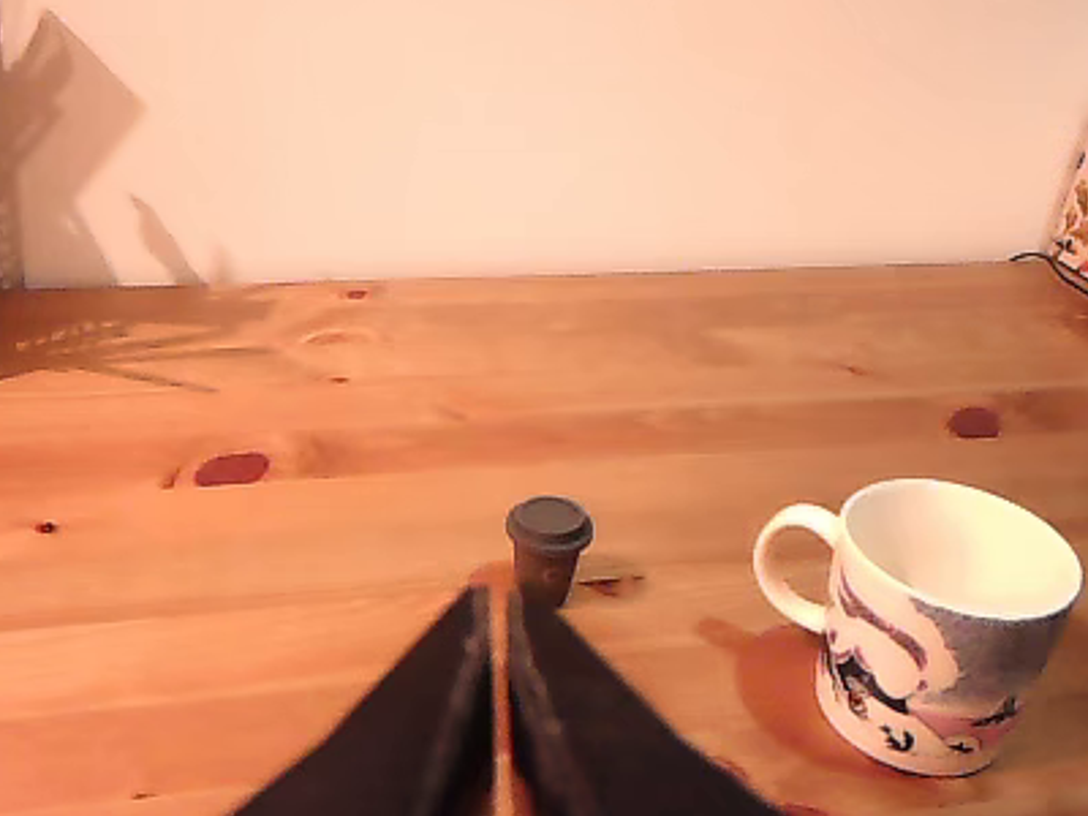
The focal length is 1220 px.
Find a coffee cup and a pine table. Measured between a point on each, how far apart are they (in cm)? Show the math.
Coffee cup: at (920, 624), depth ≈ 42.3 cm
Pine table: at (170, 591), depth ≈ 51.8 cm
Offset across the image ≈ 27.9 cm
Depth offset = 51.8 − 42.3 = 9.5 cm
Total distance = √(offset across the image² + depth offset²) = √(27.9² + 9.5²) = 29.5 cm
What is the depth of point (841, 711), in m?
0.465
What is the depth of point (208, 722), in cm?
45.4
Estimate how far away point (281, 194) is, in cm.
76.3
